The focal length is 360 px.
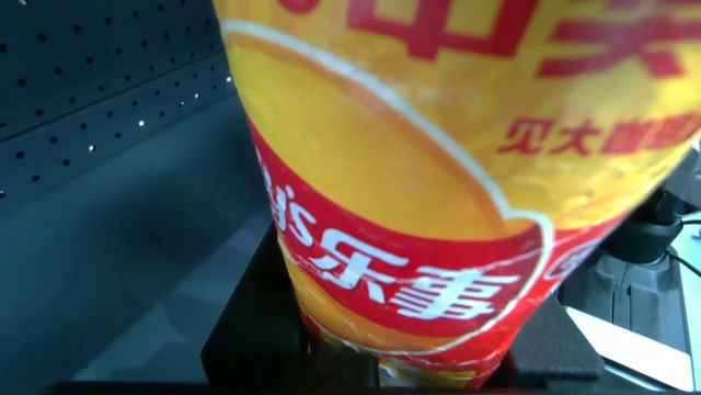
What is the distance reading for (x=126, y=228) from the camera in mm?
283

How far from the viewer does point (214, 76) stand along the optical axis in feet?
1.341

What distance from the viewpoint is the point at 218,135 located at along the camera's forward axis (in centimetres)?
38.4

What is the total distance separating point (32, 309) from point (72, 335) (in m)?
0.035

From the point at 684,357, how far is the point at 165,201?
0.549m

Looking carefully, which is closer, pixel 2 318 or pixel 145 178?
pixel 2 318

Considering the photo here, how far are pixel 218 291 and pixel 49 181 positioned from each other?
0.592ft

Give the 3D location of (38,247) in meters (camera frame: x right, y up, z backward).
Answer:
(-0.229, -0.033, -0.260)

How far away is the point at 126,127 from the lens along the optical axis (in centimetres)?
34.1

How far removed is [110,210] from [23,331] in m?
0.105

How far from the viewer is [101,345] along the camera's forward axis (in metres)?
0.220

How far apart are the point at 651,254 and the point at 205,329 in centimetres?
51.0

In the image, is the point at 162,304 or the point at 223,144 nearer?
the point at 162,304

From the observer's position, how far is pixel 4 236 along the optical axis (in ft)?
0.862

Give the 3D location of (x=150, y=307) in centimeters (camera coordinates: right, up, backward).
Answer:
(-13.7, -7.2, -24.2)

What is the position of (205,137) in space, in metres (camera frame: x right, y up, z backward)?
(-0.154, 0.068, -0.378)

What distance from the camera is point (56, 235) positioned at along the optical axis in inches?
10.61

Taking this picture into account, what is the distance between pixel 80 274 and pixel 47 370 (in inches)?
2.58

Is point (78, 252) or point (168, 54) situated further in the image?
point (168, 54)

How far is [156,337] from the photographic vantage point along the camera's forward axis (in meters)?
0.230

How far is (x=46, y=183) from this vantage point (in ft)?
0.971
